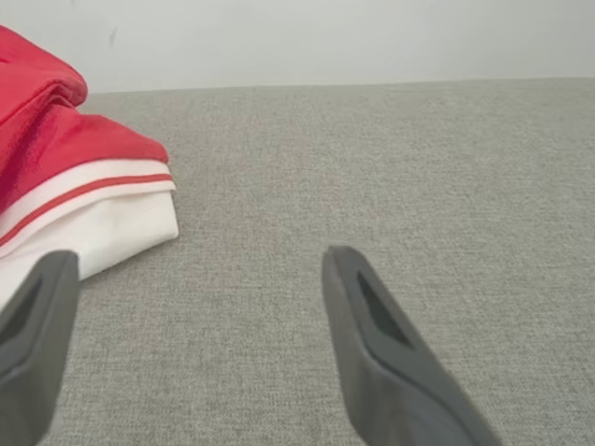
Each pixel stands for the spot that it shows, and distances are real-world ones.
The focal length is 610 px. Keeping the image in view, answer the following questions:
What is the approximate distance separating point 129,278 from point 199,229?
43 mm

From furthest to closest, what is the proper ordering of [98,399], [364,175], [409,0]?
[409,0] → [364,175] → [98,399]

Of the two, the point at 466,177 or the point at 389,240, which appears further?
the point at 466,177

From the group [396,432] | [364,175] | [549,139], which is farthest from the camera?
[549,139]

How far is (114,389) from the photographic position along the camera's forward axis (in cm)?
20.2

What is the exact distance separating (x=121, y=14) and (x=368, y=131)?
32.4 cm

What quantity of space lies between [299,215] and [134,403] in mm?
124

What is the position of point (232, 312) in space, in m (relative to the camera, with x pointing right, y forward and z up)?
(-0.025, 0.232, -0.034)

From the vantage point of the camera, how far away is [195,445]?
0.188 metres

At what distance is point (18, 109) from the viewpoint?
23.6 cm

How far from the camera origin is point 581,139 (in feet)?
1.229

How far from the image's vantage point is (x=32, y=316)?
89 mm

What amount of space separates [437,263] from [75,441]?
0.160 m

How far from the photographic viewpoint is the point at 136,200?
25.4cm

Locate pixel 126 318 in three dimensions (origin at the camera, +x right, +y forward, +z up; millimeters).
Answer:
(-65, 227, -36)

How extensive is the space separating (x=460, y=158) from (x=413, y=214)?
0.228 ft

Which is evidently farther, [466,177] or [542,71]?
[542,71]

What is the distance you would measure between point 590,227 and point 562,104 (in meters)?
0.159

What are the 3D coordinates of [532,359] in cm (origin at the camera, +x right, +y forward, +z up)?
(8.2, 22.4, -4.8)

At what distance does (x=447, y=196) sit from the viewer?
1.012 feet

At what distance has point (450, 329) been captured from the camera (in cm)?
23.3

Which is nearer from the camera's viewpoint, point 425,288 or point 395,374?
point 395,374

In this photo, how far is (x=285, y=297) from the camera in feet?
0.790
